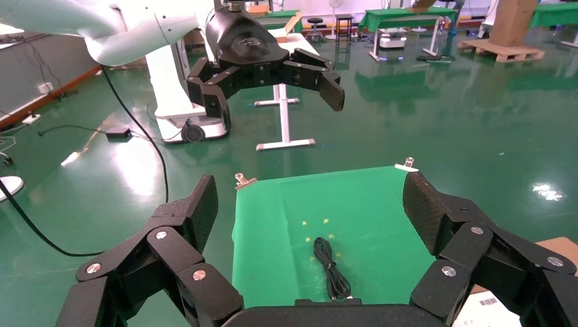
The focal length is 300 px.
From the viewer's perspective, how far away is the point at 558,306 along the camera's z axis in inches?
3.01

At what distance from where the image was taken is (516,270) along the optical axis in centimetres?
9.0

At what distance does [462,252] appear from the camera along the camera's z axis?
0.289ft

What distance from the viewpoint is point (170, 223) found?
0.106m

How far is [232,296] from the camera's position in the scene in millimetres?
75

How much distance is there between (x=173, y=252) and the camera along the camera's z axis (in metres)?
0.091

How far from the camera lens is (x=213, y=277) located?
8.1 centimetres

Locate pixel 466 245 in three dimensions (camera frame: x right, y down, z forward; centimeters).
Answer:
(5.4, 2.4, 9.1)

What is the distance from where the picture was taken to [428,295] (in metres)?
0.072

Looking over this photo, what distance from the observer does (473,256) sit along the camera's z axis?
86mm

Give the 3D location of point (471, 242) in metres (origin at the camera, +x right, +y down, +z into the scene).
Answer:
(0.056, 0.024, 0.092)

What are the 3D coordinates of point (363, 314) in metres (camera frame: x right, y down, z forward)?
(0.016, 0.033, 0.066)
